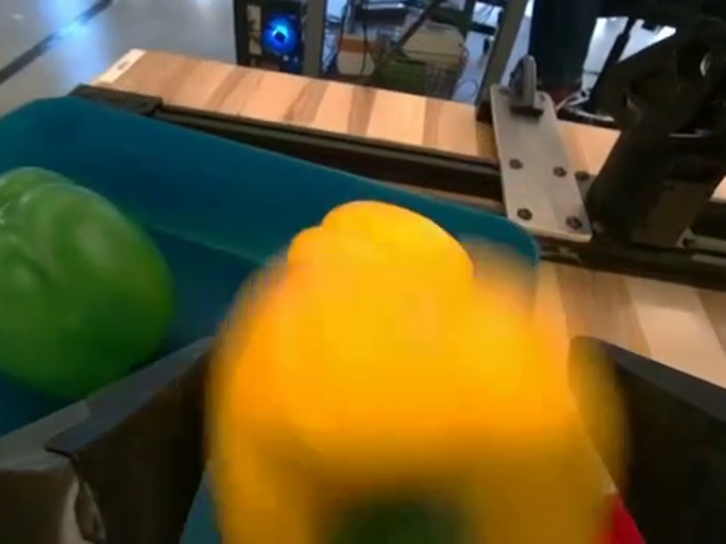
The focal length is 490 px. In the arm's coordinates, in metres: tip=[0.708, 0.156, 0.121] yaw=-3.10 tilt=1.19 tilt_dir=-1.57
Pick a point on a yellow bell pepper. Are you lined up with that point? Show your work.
Yellow bell pepper: pixel (394, 348)
Going straight down, the gripper lands at: (397, 362)
Error right in the picture ≈ -0.003 m
Error up in the picture ≈ -0.009 m, ignoring height (the point only appears above the landing spot because of the viewpoint)
Picture right, in the arm's axes = (cos(yaw), sin(yaw)) = (cos(-3.10), sin(-3.10)) = (-0.999, -0.042)
Picture up, in the arm's axes = (-sin(yaw), cos(yaw)) = (0.042, -0.999)
Move = error right × picture right + error up × picture up = -0.003 × (-0.999, -0.042) + (-0.009) × (0.042, -0.999) = (0.003, 0.009) m
Goal = tip + move = (0.708, 0.156) + (0.003, 0.009) = (0.711, 0.165) m
Length of the move = √(0.003² + 0.009²) = 0.009 m
Lined up (within 0.02 m)? 0.009 < 0.02, so yes
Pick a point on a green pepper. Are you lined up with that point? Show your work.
Green pepper: pixel (38, 295)
Going straight down, the gripper lands at: (397, 362)
Error right in the picture ≈ -0.107 m
Error up in the picture ≈ 0.042 m
Picture right, in the arm's axes = (cos(yaw), sin(yaw)) = (cos(-3.10), sin(-3.10)) = (-0.999, -0.042)
Picture up, in the arm's axes = (-sin(yaw), cos(yaw)) = (0.042, -0.999)
Move = error right × picture right + error up × picture up = -0.107 × (-0.999, -0.042) + 0.042 × (0.042, -0.999) = (0.109, -0.037) m
Goal = tip + move = (0.708, 0.156) + (0.109, -0.037) = (0.817, 0.119) m
Length of the move = √(0.109² + (-0.037)²) = 0.115 m
Lined up (within 0.02 m)? 0.115 ≥ 0.02, so no
